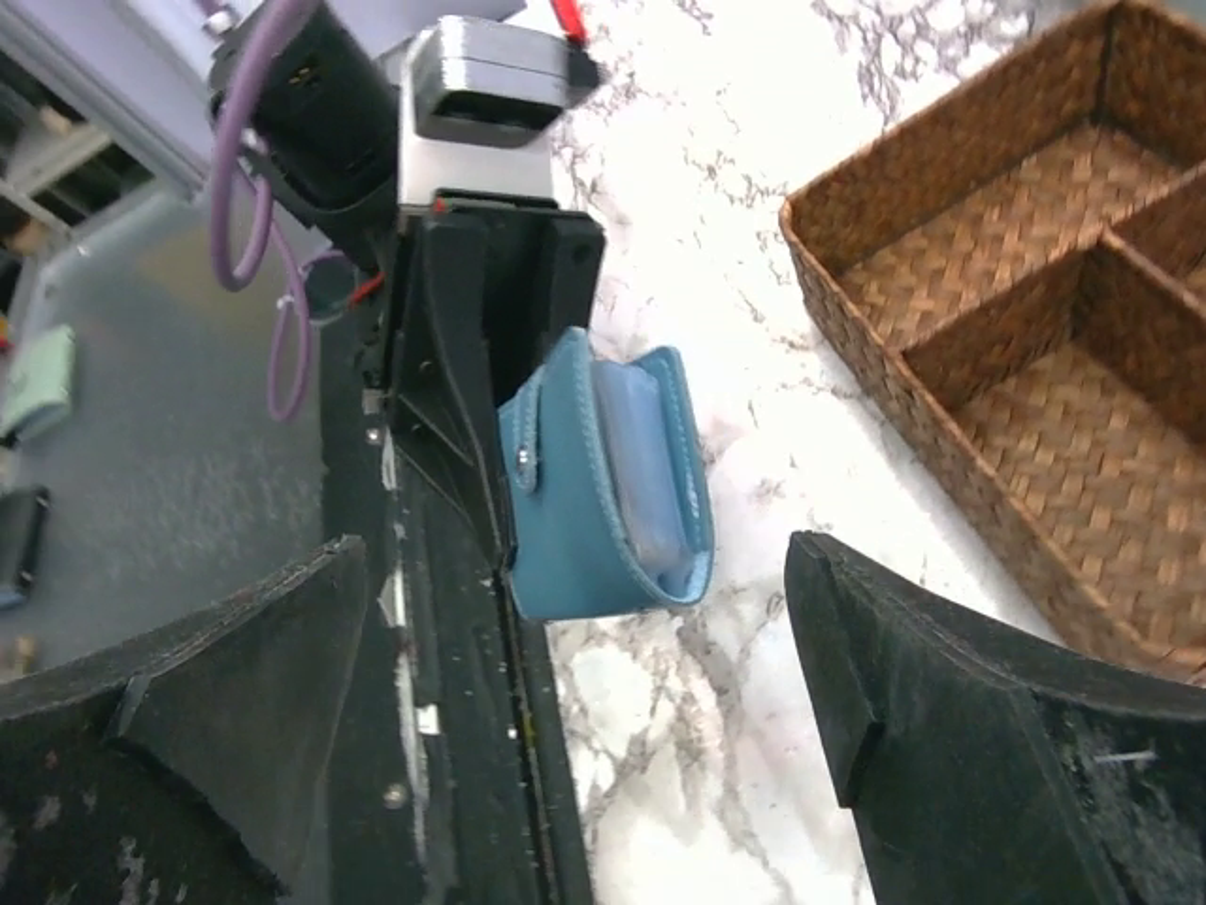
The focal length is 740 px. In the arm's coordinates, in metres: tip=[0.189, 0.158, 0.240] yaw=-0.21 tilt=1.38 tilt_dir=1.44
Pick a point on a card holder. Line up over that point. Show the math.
Card holder: pixel (617, 542)
Going straight down, the gripper lands at: (657, 615)
Gap right in the picture: about -0.004 m
Gap up in the picture: about 0.015 m
Picture right, in the arm's axes = (cos(yaw), sin(yaw)) = (cos(-0.21), sin(-0.21)) = (0.978, -0.208)
Picture up, in the arm's axes = (-sin(yaw), cos(yaw)) = (0.208, 0.978)
Move = gap right * picture right + gap up * picture up = -0.004 * (0.978, -0.208) + 0.015 * (0.208, 0.978) = (-0.001, 0.016) m
Target = tip + move = (0.189, 0.158) + (-0.001, 0.016) = (0.188, 0.174) m
Distance to move = sqrt((-0.001)^2 + 0.016^2) = 0.016 m
Already lined up (within 0.02 m)? 0.016 < 0.02, so yes
